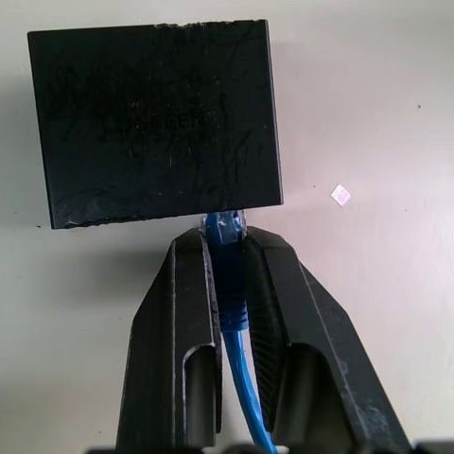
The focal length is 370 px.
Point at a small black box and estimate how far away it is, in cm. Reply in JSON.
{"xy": [156, 113], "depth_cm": 7.8}
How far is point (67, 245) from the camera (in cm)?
10.2
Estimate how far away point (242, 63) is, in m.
0.080
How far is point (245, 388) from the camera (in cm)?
9.3
